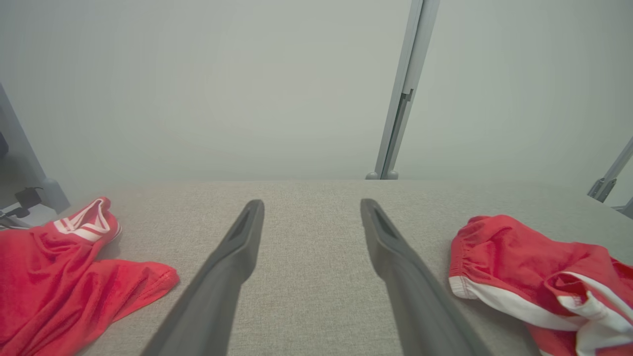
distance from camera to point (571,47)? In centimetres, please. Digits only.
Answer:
66.7
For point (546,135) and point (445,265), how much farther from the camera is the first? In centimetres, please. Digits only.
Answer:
52.7
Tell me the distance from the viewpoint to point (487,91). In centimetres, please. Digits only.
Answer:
71.4
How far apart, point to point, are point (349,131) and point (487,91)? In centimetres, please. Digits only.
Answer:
43.2
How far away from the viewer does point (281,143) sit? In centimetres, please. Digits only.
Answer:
70.4
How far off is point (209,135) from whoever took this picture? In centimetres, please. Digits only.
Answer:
65.9
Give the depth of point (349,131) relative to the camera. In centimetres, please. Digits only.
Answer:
71.9
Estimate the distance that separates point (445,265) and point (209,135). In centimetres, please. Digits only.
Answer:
62.8
